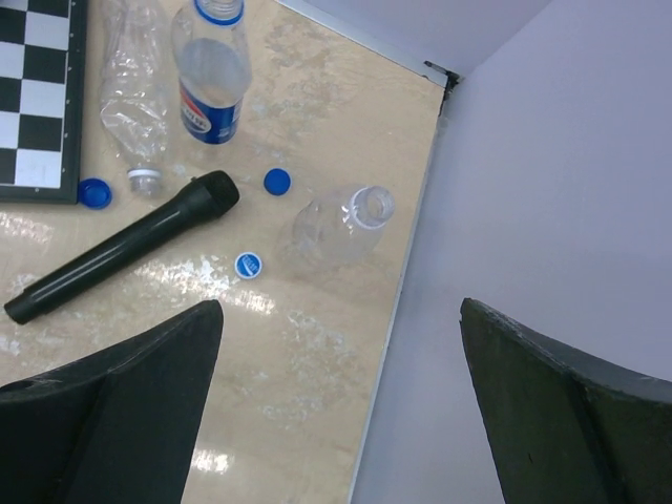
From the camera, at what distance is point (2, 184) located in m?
0.376

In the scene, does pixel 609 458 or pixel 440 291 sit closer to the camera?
pixel 609 458

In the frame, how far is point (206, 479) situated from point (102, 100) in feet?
1.275

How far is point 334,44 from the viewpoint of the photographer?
54.3 centimetres

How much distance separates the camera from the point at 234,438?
0.429 metres

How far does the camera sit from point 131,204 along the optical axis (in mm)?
429

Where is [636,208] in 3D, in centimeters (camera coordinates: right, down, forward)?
(20.2, -3.4, 28.1)

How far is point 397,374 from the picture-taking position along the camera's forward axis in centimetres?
49.0

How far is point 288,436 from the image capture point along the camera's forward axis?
447 millimetres

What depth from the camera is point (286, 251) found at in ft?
1.567

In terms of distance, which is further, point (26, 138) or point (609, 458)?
point (26, 138)

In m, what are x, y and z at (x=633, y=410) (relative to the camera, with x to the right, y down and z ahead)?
(0.043, 0.022, 0.060)

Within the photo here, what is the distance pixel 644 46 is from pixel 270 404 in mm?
471

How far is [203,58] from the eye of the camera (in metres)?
0.292

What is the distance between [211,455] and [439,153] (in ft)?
1.536

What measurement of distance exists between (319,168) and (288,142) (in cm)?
4.9

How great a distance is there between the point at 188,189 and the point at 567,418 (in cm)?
40.0

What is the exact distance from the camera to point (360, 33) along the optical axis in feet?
1.842

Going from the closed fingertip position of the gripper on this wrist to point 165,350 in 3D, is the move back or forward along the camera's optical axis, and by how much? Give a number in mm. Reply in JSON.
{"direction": "back", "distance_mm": 48}

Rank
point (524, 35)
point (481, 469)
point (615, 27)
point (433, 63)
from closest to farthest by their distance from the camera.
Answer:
point (481, 469) < point (615, 27) < point (524, 35) < point (433, 63)

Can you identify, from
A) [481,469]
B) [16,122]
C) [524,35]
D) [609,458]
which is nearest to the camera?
[609,458]

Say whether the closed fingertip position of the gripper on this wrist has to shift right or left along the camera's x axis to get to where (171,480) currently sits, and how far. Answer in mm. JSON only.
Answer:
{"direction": "left", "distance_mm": 43}

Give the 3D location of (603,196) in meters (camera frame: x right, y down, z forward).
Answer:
(0.196, -0.046, 0.309)

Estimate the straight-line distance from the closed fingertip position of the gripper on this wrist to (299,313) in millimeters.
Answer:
329

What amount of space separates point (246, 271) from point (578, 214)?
0.318 m

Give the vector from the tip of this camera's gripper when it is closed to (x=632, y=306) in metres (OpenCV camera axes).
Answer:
(0.186, 0.013, 0.112)

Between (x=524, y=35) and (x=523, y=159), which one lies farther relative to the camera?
(x=524, y=35)
